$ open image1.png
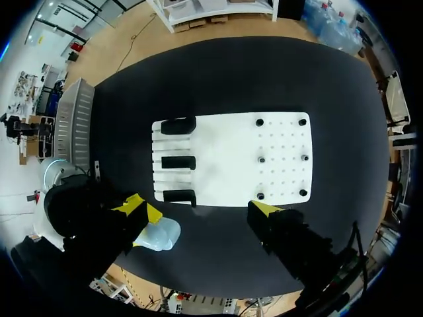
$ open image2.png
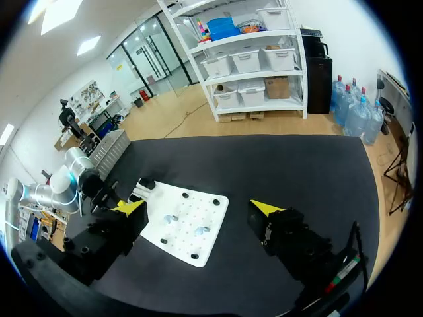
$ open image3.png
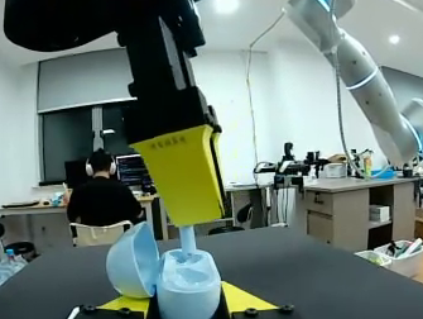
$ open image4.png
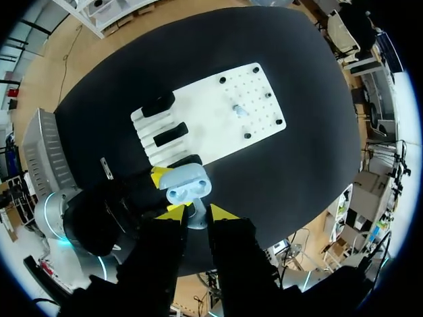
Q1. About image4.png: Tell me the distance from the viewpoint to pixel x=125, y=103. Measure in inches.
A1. 9.7 inches

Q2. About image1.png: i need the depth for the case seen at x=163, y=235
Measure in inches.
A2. 4.2 inches

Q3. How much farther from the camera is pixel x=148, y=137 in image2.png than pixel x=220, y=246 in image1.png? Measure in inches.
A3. 79.9 inches

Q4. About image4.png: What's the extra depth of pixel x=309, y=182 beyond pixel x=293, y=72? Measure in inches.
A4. 2.2 inches

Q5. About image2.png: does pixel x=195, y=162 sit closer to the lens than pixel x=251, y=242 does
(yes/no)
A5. No

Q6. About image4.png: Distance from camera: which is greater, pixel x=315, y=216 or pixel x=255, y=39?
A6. Pixel x=315, y=216

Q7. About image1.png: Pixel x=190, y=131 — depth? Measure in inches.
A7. 8.5 inches

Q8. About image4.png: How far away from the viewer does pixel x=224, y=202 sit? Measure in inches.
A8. 12.0 inches

